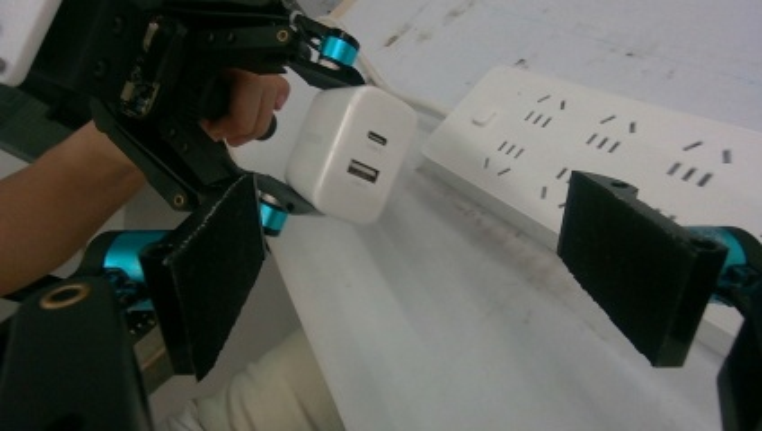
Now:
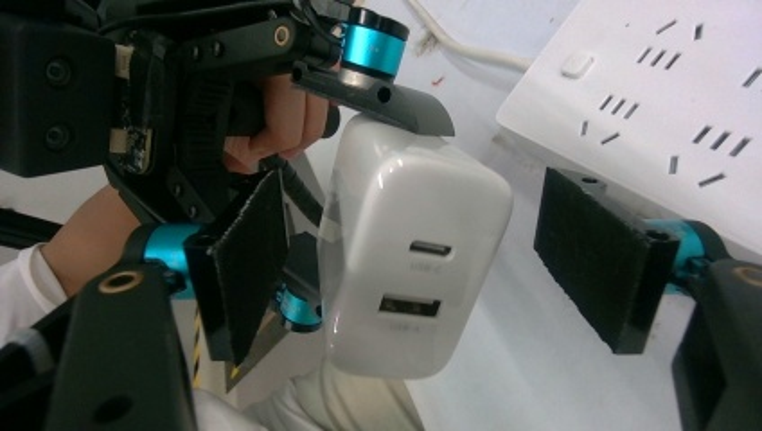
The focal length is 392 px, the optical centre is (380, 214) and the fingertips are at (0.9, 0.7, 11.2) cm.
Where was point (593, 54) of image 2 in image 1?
[496, 110]
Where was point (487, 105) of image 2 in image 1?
[414, 141]
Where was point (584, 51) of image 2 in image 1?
[490, 107]
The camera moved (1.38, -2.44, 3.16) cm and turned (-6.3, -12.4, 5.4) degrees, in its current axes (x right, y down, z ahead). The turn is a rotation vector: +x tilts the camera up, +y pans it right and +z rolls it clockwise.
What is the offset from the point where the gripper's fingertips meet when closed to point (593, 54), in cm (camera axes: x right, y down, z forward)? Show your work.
Same point in image 1: (496, 110)
Lens distortion: small
Without the rotation = (496, 110) rotated by (6.3, 12.4, -5.4) degrees = (589, 33)
Shift in y = 33 - 54 = -21 px
Pixels from centre = 33 - 214 = -181 px
Depth = (focal length * move down - pixels from centre * move ahead) / shift = (392 * (-2.44) - (-181) * 3.16) / (-21) = (-956.48 - (-571.96)) / (-21) = -384.52 / (-21) = 18.3 cm
Right of the camera: about 10.1 cm
Down from the camera: about -7.6 cm
Offset = (right, down, depth) - fingertips = (10.1, -7.6, 18.3) - (0.9, 0.7, 11.2) = (9.2, -8.3, 7.1) cm
If I closed now, would that point be between the fingertips? no
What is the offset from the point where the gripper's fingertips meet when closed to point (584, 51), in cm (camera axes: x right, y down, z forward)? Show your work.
Same point in image 1: (490, 107)
Lens distortion: small
Without the rotation = (490, 107) rotated by (6.3, 12.4, -5.4) degrees = (581, 31)
Shift in y = 31 - 51 = -20 px
Pixels from centre = 31 - 214 = -183 px
Depth = (focal length * move down - pixels from centre * move ahead) / shift = (392 * (-2.44) - (-183) * 3.16) / (-20) = (-956.48 - (-578.28)) / (-20) = -378.2 / (-20) = 18.9 cm
Right of the camera: about 10.0 cm
Down from the camera: about -8.0 cm
Offset = (right, down, depth) - fingertips = (10.0, -8.0, 18.9) - (0.9, 0.7, 11.2) = (9.1, -8.7, 7.7) cm
If I closed now, would that point be between the fingertips? no
